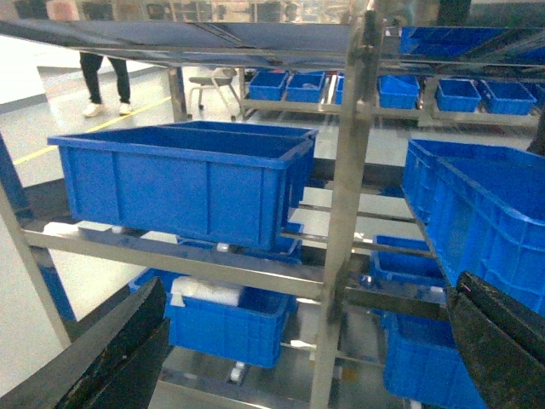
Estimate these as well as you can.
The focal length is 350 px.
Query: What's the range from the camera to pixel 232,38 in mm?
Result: Around 556 mm.
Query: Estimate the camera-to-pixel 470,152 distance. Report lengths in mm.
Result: That's 1135 mm.
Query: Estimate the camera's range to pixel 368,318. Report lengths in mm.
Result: It's about 1380 mm away.
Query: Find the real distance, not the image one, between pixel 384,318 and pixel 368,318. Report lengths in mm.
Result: Close to 468 mm.
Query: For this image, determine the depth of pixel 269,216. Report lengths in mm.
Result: It's 603 mm away.
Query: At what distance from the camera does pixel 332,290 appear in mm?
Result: Maybe 562 mm.
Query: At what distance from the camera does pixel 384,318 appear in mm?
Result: 937 mm or so.
